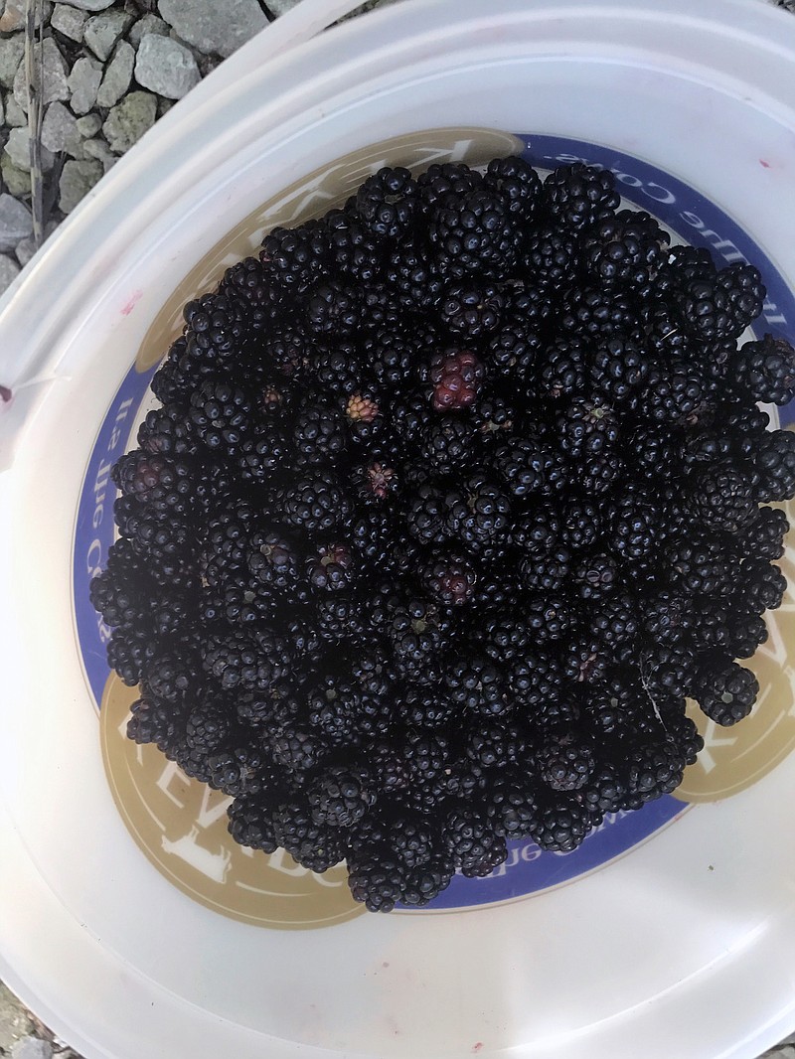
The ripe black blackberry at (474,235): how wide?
I'd estimate 2.1 centimeters.
